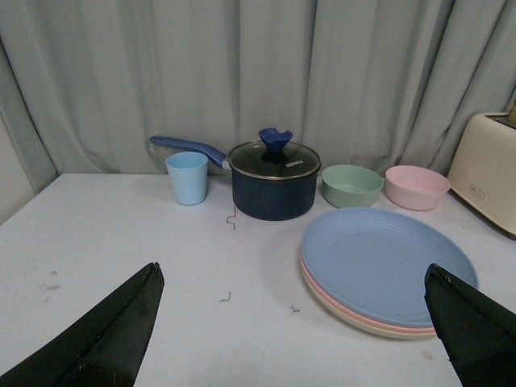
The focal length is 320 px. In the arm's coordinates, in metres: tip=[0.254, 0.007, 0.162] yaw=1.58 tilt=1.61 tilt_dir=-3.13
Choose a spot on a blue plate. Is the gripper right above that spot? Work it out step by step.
Blue plate: pixel (368, 255)
Spot straight below the gripper: below the image
Error right in the image: about 0.165 m
Error up in the image: about 0.304 m
Image right, in the arm's axes = (cos(yaw), sin(yaw)) = (cos(1.58), sin(1.58)) = (-0.009, 1.000)
Image up, in the arm's axes = (-sin(yaw), cos(yaw)) = (-1.000, -0.009)
Move = error right * image right + error up * image up = 0.165 * (-0.009, 1.000) + 0.304 * (-1.000, -0.009) = (-0.305, 0.162) m
New position = tip + move = (0.254, 0.007) + (-0.305, 0.162) = (-0.051, 0.169) m
Length of the move = sqrt((-0.305)^2 + 0.162^2) = 0.345 m
Lined up (within 0.02 m)? 0.345 >= 0.02, so no
